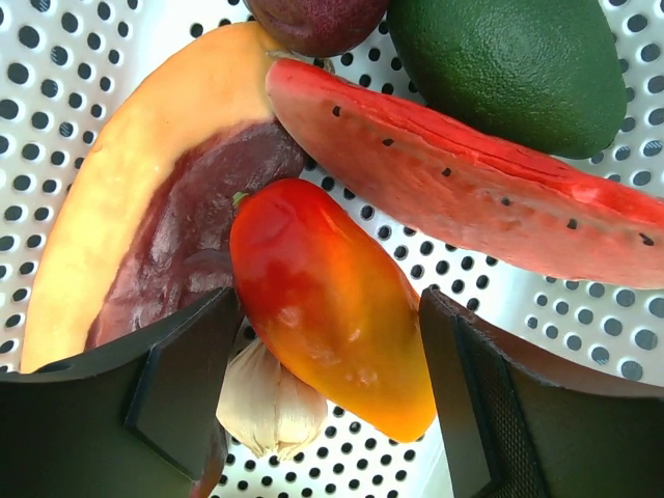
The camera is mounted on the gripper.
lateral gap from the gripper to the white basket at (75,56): left 0.085 meters
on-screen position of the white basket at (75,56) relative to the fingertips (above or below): above
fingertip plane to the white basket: 0.055 meters
